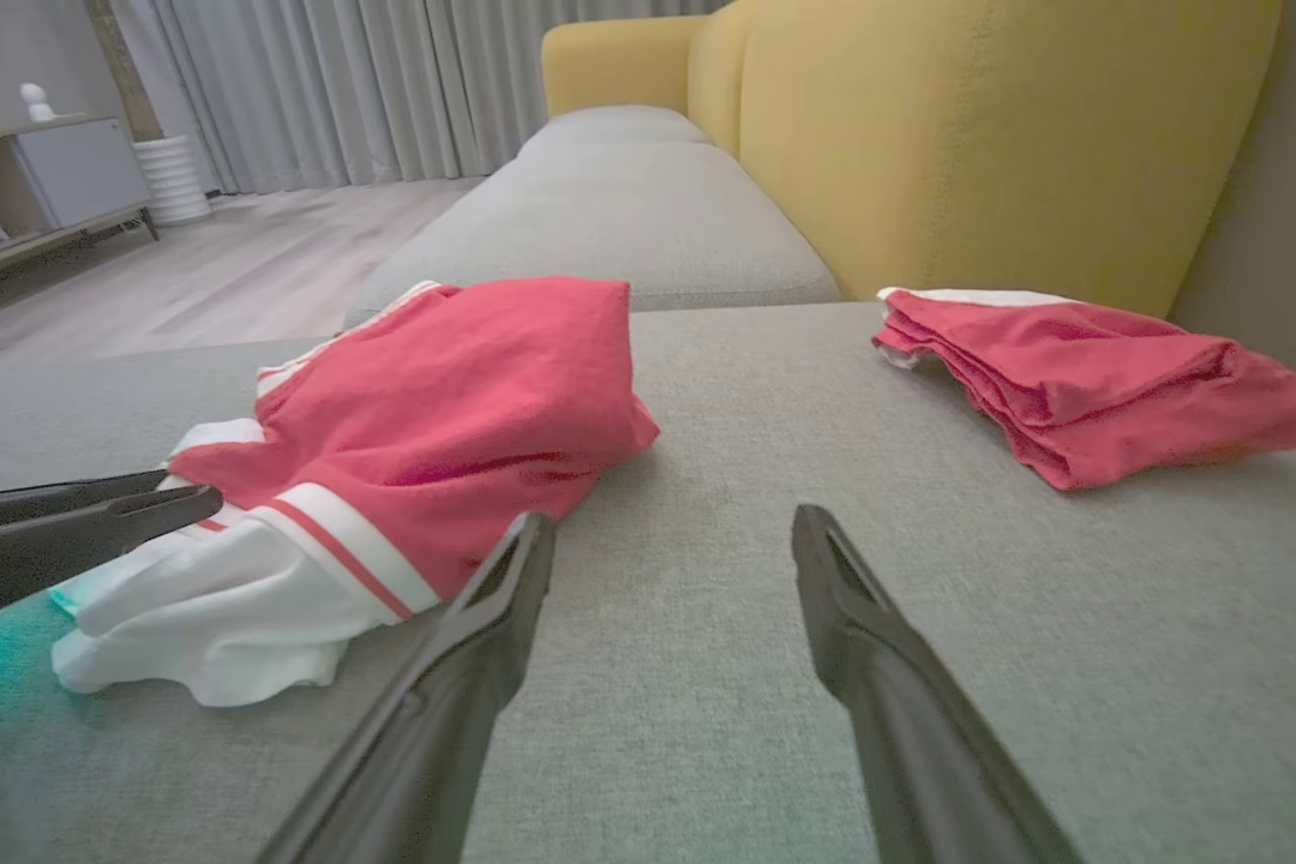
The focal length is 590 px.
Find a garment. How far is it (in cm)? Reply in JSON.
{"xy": [423, 407], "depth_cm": 21.7}
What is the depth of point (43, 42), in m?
2.222
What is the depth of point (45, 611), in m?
0.212
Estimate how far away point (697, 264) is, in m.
0.646
